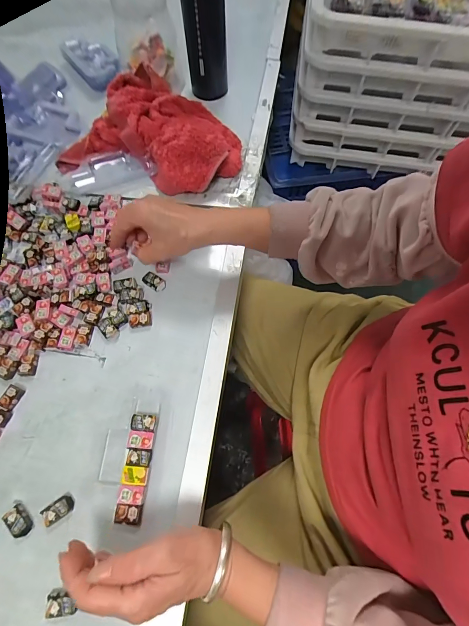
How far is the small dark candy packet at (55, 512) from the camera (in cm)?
32.7
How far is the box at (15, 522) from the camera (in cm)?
32.3
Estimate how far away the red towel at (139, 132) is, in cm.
50.1
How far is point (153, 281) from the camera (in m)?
0.426
